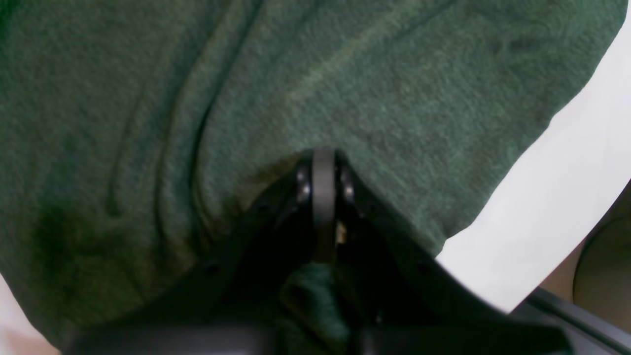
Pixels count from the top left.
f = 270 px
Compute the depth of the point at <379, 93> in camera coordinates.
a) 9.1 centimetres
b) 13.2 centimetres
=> b
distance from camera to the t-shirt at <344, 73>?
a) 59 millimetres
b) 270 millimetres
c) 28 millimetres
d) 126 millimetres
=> d
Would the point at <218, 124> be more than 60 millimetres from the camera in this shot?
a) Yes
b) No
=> a
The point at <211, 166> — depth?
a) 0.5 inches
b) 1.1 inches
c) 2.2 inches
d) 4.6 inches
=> d
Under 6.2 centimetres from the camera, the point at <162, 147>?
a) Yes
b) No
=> b
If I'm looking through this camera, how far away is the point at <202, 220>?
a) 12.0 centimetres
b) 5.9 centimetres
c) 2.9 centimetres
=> a
